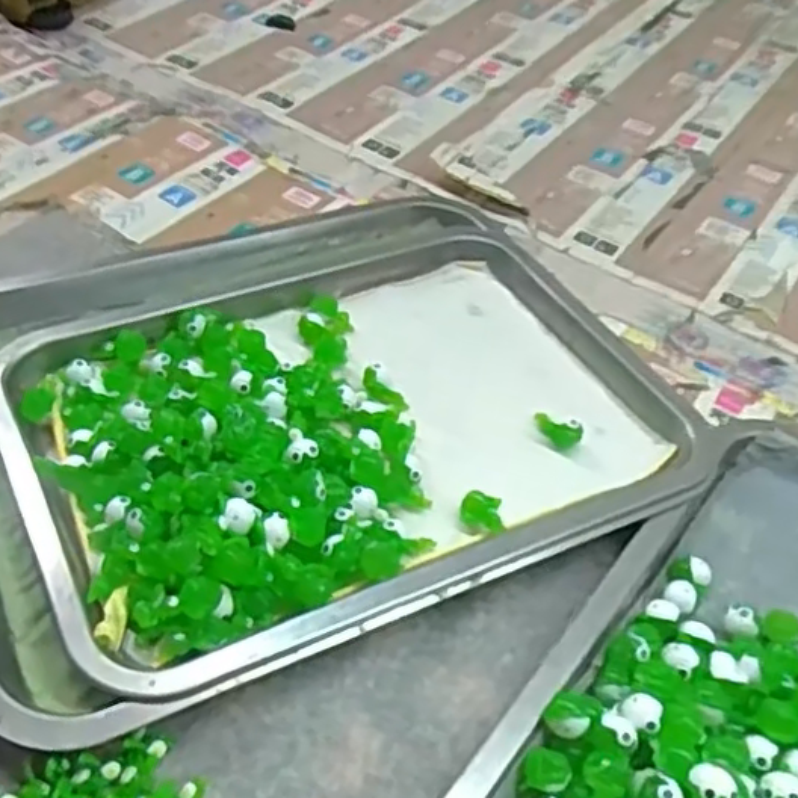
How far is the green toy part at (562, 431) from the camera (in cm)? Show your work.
Edges: (533, 420), (584, 431)
Real size ≈ 2.6 cm
Size in pixels = √((584 - 533)² + (431 - 420)²) = 52 px
Focal length ≈ 900 px
Distance from the camera = focal length × real size / size in pixels = 900 × 2.6 / 52 = 45.0 cm
